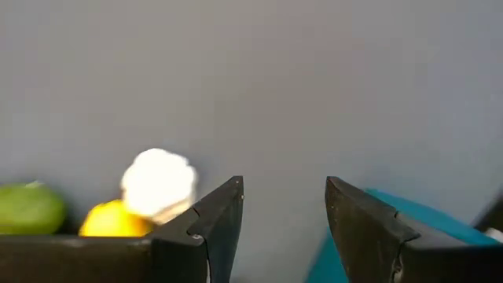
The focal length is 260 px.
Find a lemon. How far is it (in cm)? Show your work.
Location: (115, 222)
Opposite edges: (86, 218), (145, 218)
Apparent size = 145 − 86 = 59 px
Real size ≈ 4.6 cm
Depth = focal length × real size ÷ apparent size = 260 × 4.6 ÷ 59 = 20.3 cm
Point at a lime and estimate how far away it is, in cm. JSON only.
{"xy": [29, 207], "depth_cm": 19.5}
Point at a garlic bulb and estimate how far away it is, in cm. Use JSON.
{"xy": [158, 183], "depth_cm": 20.1}
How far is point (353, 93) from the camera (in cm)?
21.8
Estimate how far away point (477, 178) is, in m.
0.254
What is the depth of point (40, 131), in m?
0.210
